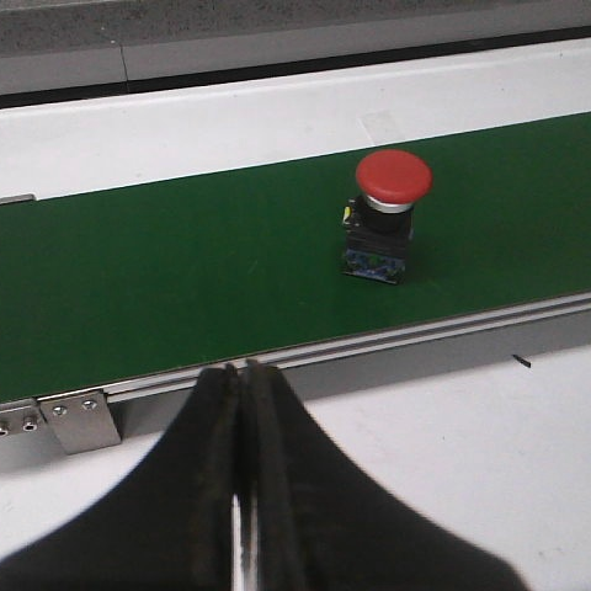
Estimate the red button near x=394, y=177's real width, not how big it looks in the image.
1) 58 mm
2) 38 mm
2) 38 mm
